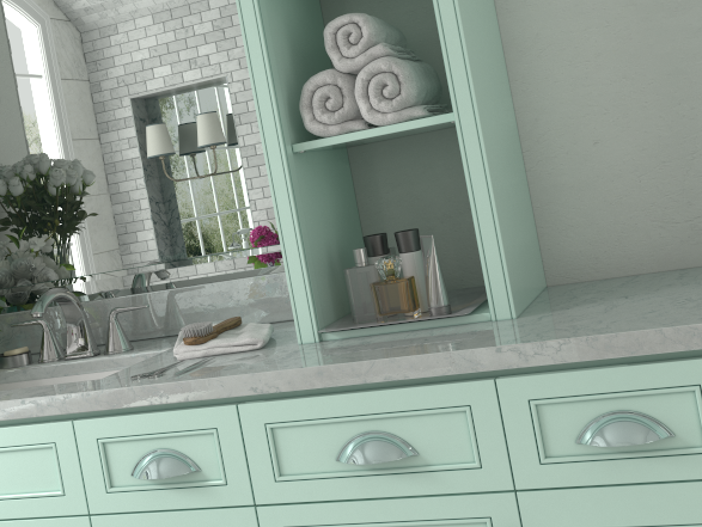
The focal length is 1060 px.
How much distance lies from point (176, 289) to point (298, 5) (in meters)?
0.89

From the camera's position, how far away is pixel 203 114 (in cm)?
291

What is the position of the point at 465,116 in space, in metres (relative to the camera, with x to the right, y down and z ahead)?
(0.24, -0.31, 2.24)

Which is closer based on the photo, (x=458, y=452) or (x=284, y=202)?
(x=458, y=452)

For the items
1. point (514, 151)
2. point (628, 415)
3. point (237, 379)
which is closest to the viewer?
point (628, 415)

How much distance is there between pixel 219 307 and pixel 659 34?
1352mm

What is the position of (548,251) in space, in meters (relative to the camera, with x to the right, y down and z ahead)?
(0.49, -0.03, 2.67)

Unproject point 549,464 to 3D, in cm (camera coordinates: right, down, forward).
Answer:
(36, 36, 200)

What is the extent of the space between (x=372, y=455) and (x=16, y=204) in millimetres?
1603

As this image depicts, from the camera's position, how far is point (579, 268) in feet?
8.69

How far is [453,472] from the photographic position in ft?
6.75

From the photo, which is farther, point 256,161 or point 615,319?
point 256,161

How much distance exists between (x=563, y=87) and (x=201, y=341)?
1.07 m

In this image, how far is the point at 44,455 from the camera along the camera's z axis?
236 cm

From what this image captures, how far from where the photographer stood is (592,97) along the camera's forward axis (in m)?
2.58

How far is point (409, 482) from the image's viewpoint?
2.09 m

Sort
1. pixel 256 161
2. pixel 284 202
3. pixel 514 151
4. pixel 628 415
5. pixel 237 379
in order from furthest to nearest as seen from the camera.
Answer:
pixel 256 161
pixel 514 151
pixel 284 202
pixel 237 379
pixel 628 415

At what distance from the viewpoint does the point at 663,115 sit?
8.33 ft

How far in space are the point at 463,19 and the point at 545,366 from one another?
2.46 feet

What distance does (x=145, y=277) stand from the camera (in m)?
3.02

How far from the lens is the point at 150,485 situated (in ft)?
7.48

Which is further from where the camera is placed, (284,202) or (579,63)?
(579,63)

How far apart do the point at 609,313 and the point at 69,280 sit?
5.42 feet
